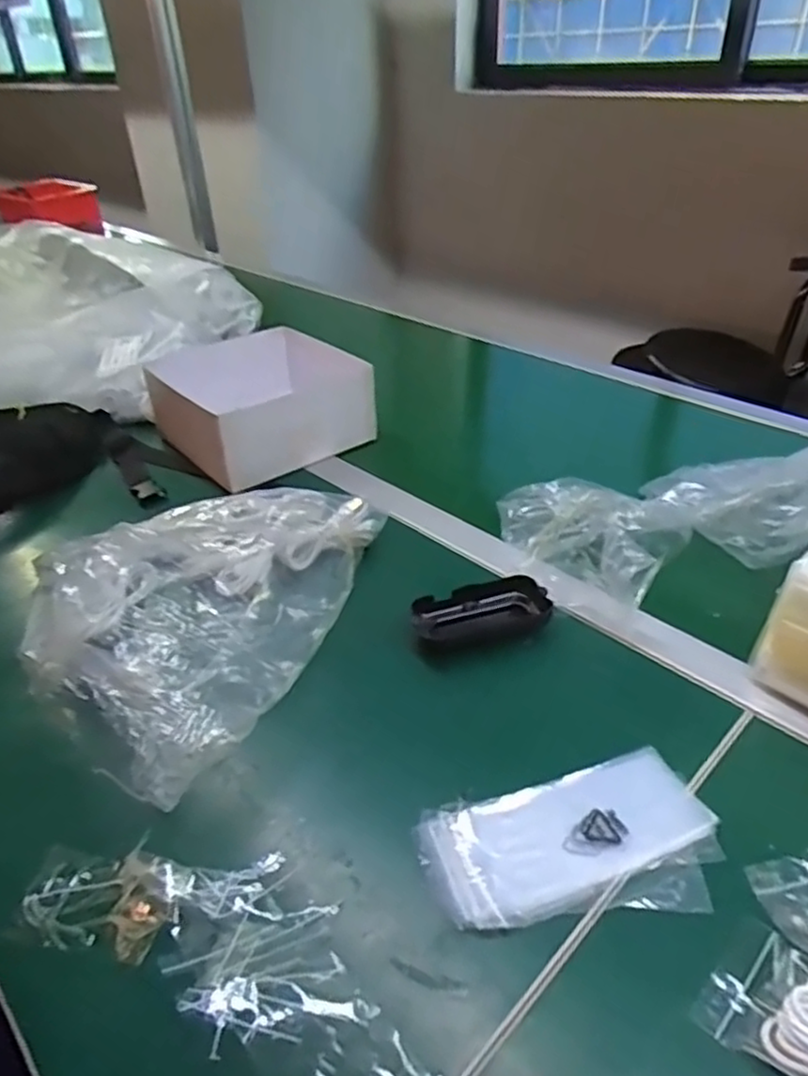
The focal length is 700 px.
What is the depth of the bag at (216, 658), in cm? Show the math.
Edge pixels: (97, 763), (360, 499)
True size ≈ 29.6 cm
Size in pixels = √((360 − 97)² + (763 − 499)²) = 373 px
Distance = focal length × true size / size in pixels = 700 × 29.6 / 373 = 55.5 cm
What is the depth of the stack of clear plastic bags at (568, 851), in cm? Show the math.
Edge pixels: (418, 851), (719, 821)
True size ≈ 17.9 cm
Size in pixels = √((719 − 418)² + (851 − 821)²) = 302 px
Distance = focal length × true size / size in pixels = 700 × 17.9 / 302 = 41.5 cm
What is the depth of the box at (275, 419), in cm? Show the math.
Edge pixels: (157, 427), (374, 379)
True size ≈ 26.5 cm
Size in pixels = √((374 − 157)² + (427 − 379)²) = 222 px
Distance = focal length × true size / size in pixels = 700 × 26.5 / 222 = 83.6 cm
